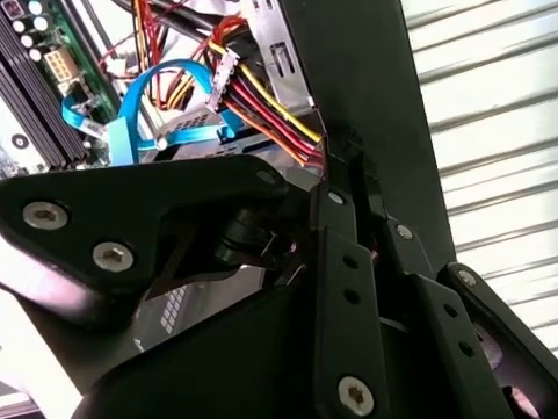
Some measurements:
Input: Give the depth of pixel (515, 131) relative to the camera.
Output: about 33.7 cm
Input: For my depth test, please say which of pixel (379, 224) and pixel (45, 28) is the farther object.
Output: pixel (45, 28)
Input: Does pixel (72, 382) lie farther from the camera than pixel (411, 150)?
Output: no
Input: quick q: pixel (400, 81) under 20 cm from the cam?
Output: yes
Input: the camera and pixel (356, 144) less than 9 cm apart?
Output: no
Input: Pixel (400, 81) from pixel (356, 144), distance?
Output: about 2.6 cm
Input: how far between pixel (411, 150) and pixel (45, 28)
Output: about 25.3 cm
